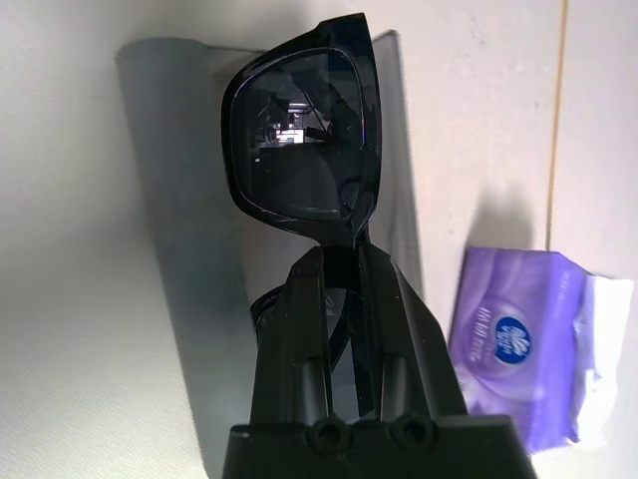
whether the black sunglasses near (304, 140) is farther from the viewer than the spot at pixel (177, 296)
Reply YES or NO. NO
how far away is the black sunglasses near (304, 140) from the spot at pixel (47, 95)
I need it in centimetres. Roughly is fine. 8 centimetres
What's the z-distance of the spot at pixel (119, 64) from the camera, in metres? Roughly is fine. 0.13 metres
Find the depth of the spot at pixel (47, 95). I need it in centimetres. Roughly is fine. 12 centimetres
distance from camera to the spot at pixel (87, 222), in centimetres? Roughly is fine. 13 centimetres
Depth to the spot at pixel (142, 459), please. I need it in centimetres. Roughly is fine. 14 centimetres
